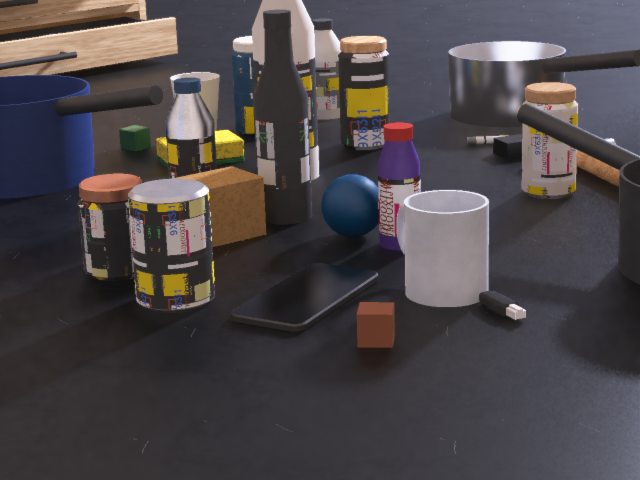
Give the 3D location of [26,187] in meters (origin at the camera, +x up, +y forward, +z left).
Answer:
(0.064, 1.625, 0.357)

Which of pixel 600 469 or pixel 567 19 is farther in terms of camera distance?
pixel 567 19

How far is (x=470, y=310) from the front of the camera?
3.958ft

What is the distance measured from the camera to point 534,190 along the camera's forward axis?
153.9cm

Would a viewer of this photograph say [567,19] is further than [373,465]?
Yes

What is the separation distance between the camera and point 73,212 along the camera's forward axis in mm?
1556

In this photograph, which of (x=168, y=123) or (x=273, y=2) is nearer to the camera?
(x=168, y=123)

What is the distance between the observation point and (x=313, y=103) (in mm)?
1636

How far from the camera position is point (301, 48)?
5.254ft

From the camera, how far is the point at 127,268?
131.1 centimetres

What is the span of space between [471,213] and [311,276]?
7.08 inches

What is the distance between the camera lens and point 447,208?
1.265m

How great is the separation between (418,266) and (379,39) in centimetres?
62.7

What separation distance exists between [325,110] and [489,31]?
847mm

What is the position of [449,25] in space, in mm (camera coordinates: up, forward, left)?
(453, 2818, -273)

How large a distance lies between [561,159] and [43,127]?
0.618m

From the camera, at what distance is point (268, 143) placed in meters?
1.457

